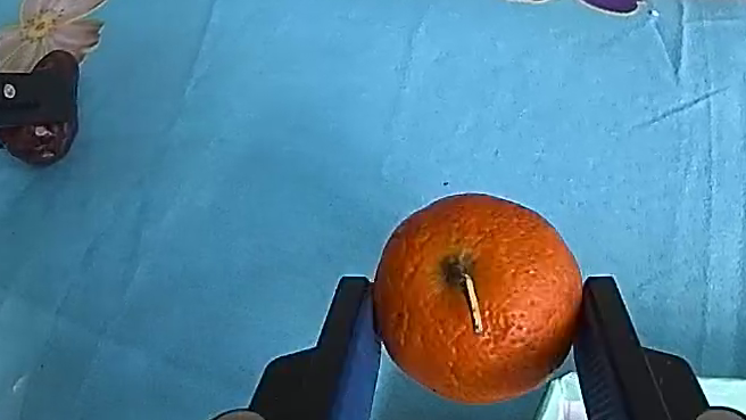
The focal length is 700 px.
(1) How much jaw opening does the orange at pixel 475,288 require (centimeters)?
Solution: Something like 3.5 centimetres.
(2) What distance is the orange at pixel 475,288 from the camera at (centimeters)?
Solution: Its depth is about 10.7 centimetres.
